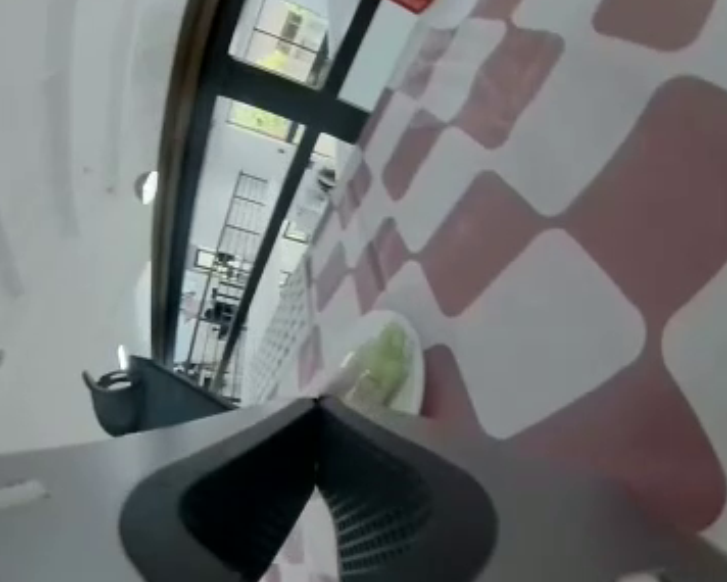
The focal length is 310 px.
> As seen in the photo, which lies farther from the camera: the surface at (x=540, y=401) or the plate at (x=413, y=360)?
As for the surface at (x=540, y=401) and the plate at (x=413, y=360), the farther away is the plate at (x=413, y=360).
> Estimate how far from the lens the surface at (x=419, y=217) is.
In camera coordinates, the surface at (x=419, y=217) has a depth of 9.9 inches.
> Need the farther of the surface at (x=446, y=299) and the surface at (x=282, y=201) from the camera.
Of the surface at (x=446, y=299) and the surface at (x=282, y=201), the camera is farther from the surface at (x=282, y=201).
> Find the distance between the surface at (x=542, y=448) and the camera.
The surface at (x=542, y=448) has a depth from the camera of 5.0 inches.
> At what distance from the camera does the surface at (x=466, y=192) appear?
From where the picture was taken, the surface at (x=466, y=192) is about 8.1 inches away.
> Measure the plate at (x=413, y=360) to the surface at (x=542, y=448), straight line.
The direct distance between the plate at (x=413, y=360) and the surface at (x=542, y=448) works out to 4.1 inches.
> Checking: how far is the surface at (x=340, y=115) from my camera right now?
The distance between the lens and the surface at (x=340, y=115) is 18.2 inches.
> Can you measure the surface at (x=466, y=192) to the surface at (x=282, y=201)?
Measured point to point, the surface at (x=466, y=192) and the surface at (x=282, y=201) are 17.6 inches apart.
